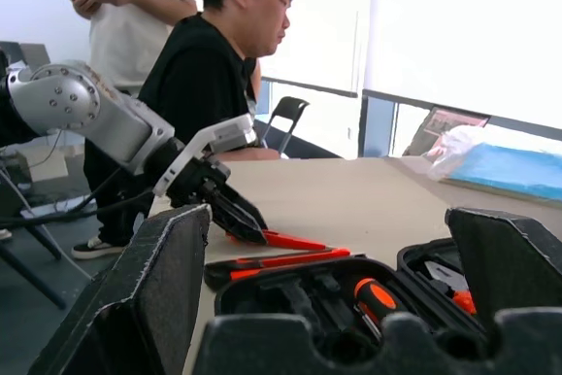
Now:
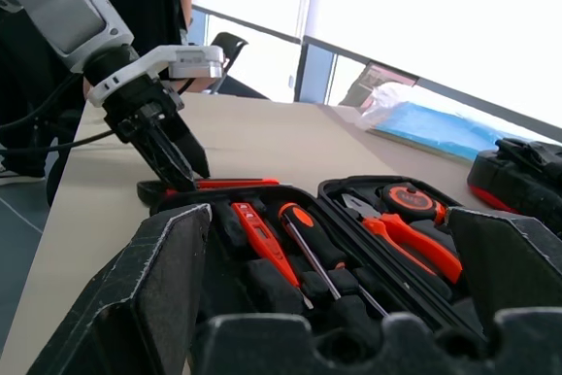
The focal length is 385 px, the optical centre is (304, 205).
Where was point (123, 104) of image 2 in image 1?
[184, 188]
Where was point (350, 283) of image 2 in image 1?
out of view
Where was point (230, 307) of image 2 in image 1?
out of view
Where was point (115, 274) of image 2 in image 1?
on the gripper
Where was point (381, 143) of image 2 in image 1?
[459, 193]
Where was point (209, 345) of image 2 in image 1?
on the gripper
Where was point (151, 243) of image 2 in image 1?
on the gripper
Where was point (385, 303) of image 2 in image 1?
out of view
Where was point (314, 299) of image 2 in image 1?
out of view
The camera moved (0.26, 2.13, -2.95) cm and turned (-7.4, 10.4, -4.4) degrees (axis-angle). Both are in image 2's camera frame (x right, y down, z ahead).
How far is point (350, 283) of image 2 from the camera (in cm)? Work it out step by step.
In image 1: out of view, so can't triangulate
Depth ≈ 25.3 cm
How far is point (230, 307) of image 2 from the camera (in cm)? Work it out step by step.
In image 1: out of view, so can't triangulate
Depth ≈ 23.3 cm
